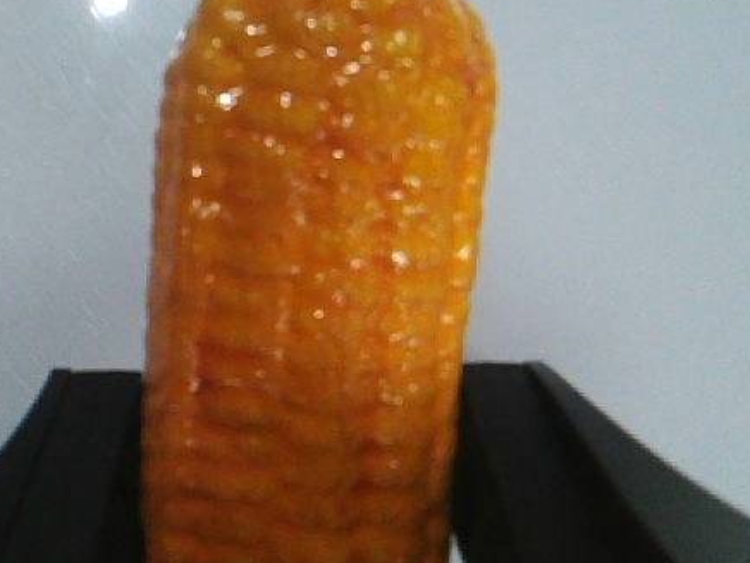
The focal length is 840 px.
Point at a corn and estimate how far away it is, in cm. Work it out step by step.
Location: (331, 88)
Endpoints: (151, 276), (469, 293)
Size in pixels = sqrt((469 - 151)**2 + (293 - 276)**2) = 318 px
Real size ~ 3.8 cm
Distance = focal length * real size / size in pixels = 840 * 3.8 / 318 = 10.0 cm
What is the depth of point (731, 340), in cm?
19.2
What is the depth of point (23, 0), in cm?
21.5
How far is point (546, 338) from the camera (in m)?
0.193
